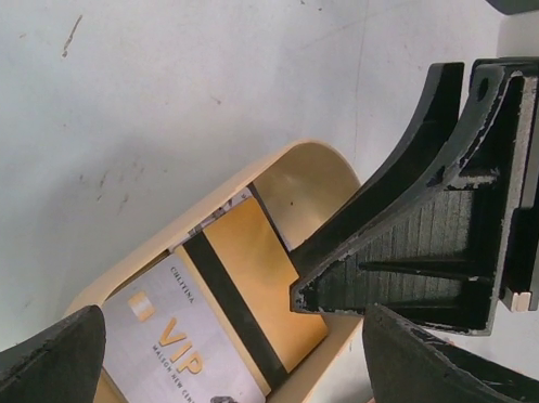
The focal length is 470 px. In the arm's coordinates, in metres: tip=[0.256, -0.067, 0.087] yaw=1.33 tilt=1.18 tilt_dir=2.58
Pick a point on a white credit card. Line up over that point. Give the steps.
White credit card: pixel (179, 373)
Going straight down, the gripper lands at: (150, 324)
Gap right in the image: about 0.014 m
Gap up in the image: about -0.020 m
Image right, in the arm's axes = (cos(yaw), sin(yaw)) = (cos(1.33), sin(1.33)) = (0.238, 0.971)
Image up, in the arm's axes = (-sin(yaw), cos(yaw)) = (-0.971, 0.238)
Move = gap right * image right + gap up * image up = 0.014 * (0.238, 0.971) + (-0.020) * (-0.971, 0.238) = (0.023, 0.009) m
Target = tip + move = (0.256, -0.067) + (0.023, 0.009) = (0.279, -0.058) m
Length of the move = sqrt(0.023^2 + 0.009^2) = 0.025 m
Lined up to begin with (within 0.02 m)? 0.025 >= 0.02, so no
